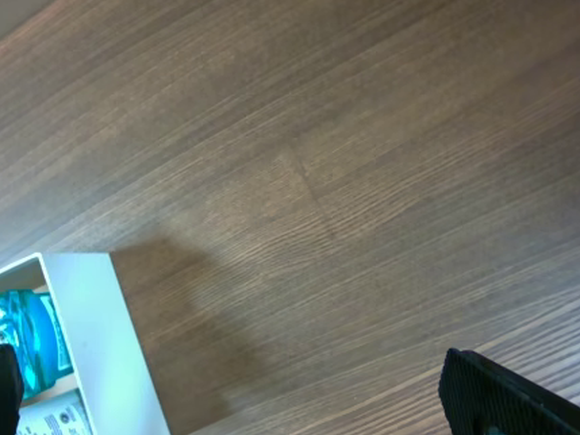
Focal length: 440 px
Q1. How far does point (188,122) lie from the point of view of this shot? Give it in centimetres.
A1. About 41.7 cm

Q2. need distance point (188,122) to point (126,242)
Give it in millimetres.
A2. About 132 mm

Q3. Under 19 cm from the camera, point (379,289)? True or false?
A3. False

